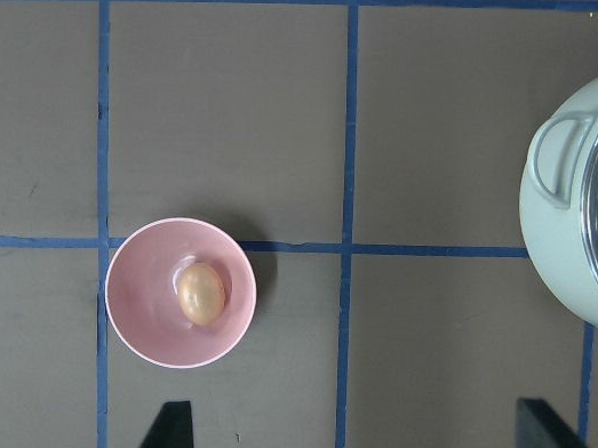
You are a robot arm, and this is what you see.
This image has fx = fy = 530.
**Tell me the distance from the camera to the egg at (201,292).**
Roughly 0.507m.

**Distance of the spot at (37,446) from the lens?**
The camera is 0.542m from the spot at (37,446).

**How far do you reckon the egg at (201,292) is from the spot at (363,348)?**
I get 0.167m.

